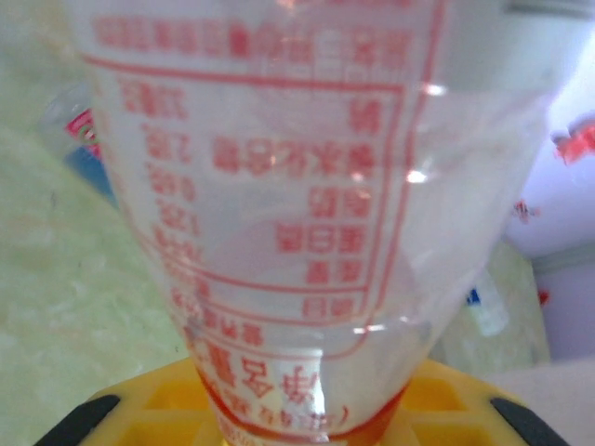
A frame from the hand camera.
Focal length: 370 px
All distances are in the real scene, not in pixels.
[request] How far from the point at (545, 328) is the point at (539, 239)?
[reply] approximately 18.6cm
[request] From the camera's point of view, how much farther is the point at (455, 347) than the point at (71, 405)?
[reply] approximately 27.3cm
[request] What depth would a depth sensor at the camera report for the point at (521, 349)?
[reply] approximately 60.8cm
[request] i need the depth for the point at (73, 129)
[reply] approximately 23.3cm
